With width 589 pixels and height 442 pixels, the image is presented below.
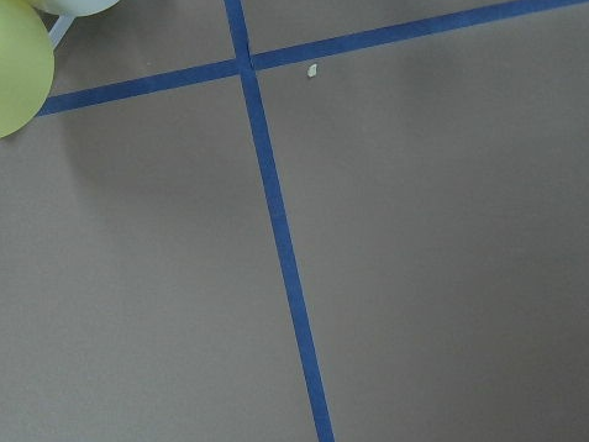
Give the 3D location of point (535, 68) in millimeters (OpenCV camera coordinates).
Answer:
(147, -93, 359)

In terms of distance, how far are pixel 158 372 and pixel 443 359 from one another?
0.582 feet

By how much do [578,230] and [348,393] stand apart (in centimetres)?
17.5

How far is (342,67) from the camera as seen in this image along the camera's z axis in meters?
0.35

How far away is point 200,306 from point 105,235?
0.07m

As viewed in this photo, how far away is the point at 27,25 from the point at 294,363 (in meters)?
0.23

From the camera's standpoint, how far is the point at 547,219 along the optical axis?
1.188ft

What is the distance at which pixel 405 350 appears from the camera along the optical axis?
358mm

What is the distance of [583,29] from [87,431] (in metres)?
0.39

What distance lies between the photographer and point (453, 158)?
14.07 inches

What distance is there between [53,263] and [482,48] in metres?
0.29

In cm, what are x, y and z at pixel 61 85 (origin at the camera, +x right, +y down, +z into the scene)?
(-13.9, -8.1, 34.1)

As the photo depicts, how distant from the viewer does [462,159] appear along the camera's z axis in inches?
14.08

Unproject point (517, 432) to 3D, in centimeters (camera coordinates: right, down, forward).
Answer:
(14.1, 13.4, 36.4)

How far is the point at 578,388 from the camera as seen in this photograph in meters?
0.37

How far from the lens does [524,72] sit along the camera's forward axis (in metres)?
0.36

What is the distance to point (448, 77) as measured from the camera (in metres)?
0.36

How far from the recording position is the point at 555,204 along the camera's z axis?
362 mm
